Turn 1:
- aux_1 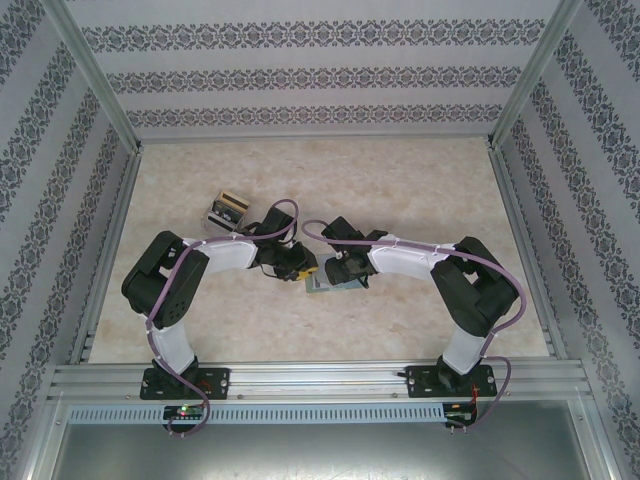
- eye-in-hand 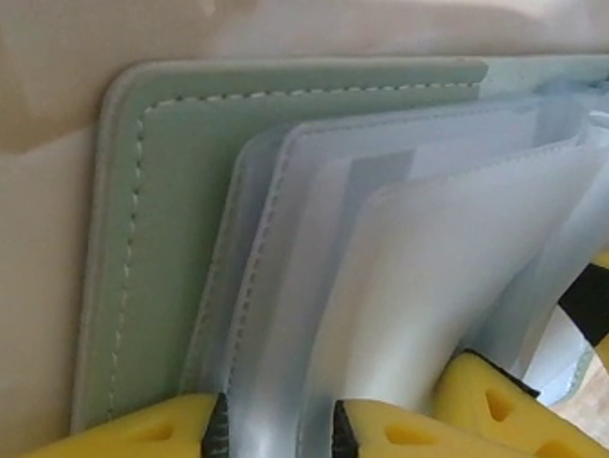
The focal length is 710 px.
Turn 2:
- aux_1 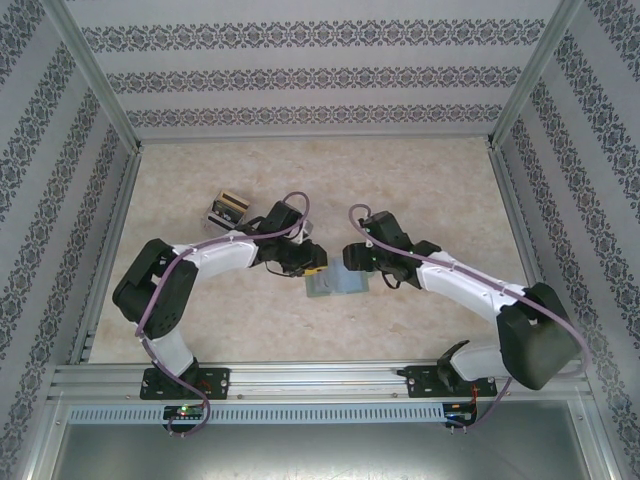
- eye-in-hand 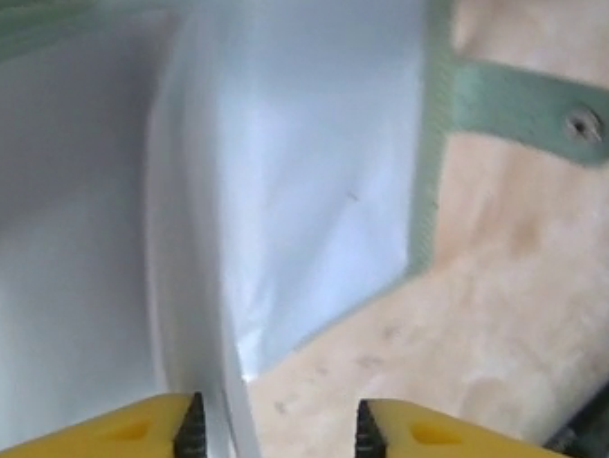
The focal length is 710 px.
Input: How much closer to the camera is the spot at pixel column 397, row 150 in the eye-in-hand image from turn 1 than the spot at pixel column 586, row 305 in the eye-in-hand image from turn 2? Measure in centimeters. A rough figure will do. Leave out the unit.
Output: 28
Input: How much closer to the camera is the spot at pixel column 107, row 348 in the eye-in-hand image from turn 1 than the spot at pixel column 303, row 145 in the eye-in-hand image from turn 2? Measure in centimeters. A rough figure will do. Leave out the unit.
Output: 7
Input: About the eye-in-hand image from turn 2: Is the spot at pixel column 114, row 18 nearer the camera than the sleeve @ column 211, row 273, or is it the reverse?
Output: spot at pixel column 114, row 18
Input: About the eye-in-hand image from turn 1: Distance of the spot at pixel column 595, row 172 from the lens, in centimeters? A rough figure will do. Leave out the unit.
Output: 14
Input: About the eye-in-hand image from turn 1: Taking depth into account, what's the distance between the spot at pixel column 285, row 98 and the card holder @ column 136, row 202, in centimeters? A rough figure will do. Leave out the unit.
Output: 2
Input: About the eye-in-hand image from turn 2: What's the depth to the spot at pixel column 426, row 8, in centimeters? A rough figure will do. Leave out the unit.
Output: 18
